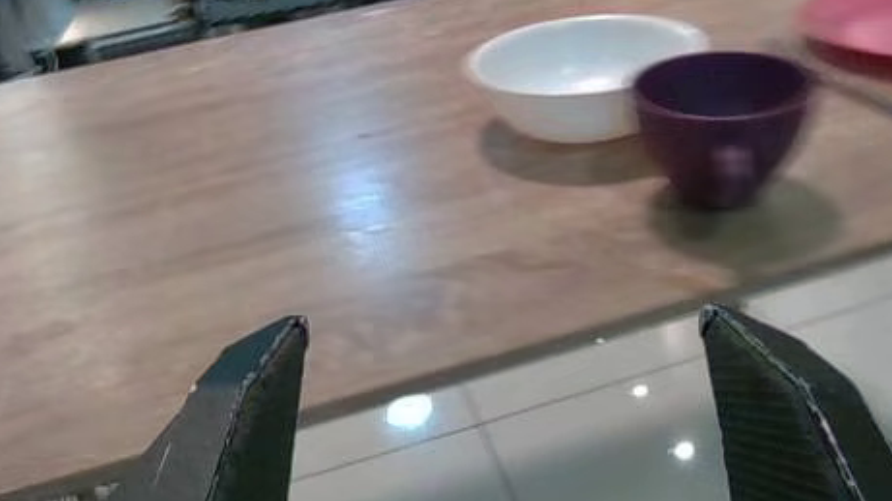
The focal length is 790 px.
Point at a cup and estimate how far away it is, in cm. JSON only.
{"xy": [726, 120], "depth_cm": 40.2}
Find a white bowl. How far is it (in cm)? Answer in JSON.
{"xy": [558, 78], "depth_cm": 60.9}
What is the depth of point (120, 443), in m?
0.351
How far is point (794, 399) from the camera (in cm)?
8.2
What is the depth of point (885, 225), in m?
0.407
